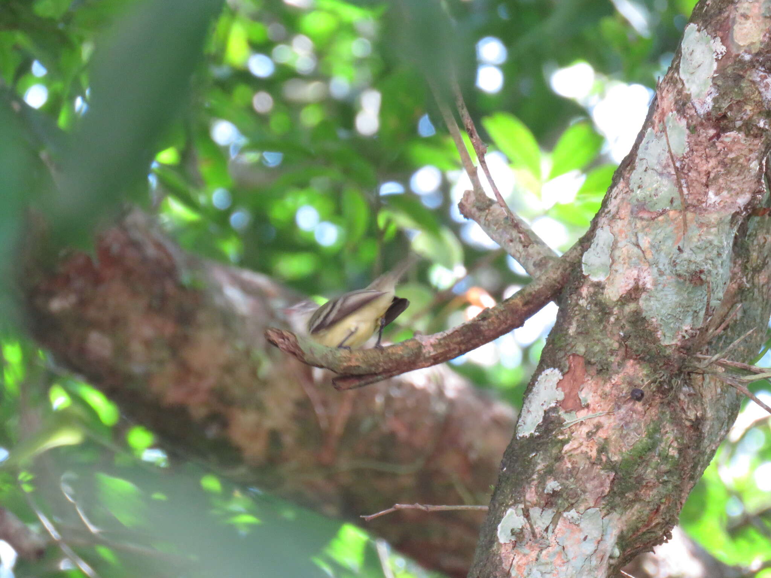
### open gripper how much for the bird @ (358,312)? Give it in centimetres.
~5.1 centimetres

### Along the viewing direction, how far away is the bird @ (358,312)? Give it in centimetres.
~83.3 centimetres

